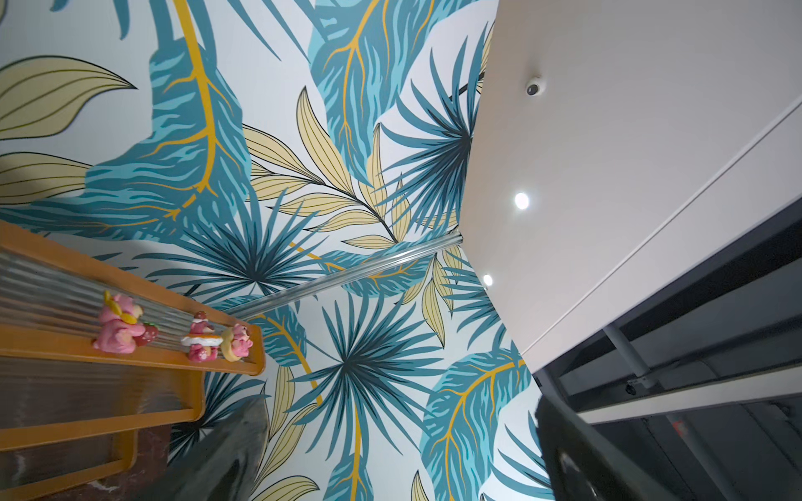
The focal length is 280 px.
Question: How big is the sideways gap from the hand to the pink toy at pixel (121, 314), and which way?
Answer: Left by 294 millimeters

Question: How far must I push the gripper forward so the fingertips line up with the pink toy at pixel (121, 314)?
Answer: 173 millimeters

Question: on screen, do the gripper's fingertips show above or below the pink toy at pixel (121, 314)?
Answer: Below

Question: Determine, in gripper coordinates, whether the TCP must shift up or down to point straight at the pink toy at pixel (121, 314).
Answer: Down

